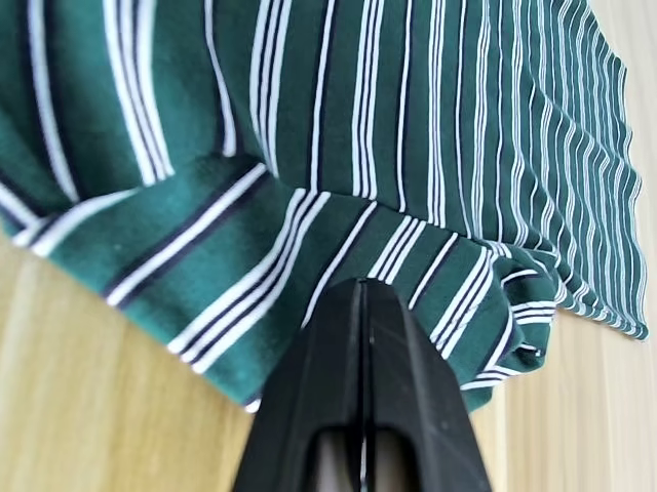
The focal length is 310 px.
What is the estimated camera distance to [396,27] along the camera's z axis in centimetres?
15.3

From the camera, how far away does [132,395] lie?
3.20 inches

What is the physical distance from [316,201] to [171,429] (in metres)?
0.083

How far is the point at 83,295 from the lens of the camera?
78 millimetres

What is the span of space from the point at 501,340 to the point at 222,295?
0.401ft

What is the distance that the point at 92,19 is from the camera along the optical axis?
0.247 feet

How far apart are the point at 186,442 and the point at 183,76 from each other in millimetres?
103

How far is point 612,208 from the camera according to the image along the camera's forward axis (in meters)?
0.324

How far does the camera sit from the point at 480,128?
0.192 m

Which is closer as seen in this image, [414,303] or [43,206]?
[43,206]

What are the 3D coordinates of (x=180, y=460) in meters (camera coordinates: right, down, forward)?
(-0.043, 0.054, 0.085)

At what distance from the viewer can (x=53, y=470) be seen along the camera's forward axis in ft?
0.230

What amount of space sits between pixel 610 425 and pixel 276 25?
0.361 meters

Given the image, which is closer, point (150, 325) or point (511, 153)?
point (150, 325)

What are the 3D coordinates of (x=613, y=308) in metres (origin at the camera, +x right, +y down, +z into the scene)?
(0.254, 0.040, 0.287)

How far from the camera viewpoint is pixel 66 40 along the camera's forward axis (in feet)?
0.238

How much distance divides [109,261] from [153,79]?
5.0 cm

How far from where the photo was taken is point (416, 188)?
5.84 inches

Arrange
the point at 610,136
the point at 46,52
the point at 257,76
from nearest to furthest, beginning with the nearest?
the point at 46,52 → the point at 257,76 → the point at 610,136

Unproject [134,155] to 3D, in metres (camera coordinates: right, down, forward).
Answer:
(-0.054, -0.029, 0.082)

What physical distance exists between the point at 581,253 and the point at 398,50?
0.728 ft

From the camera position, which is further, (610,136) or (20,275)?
(610,136)

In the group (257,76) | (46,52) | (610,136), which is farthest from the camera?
(610,136)
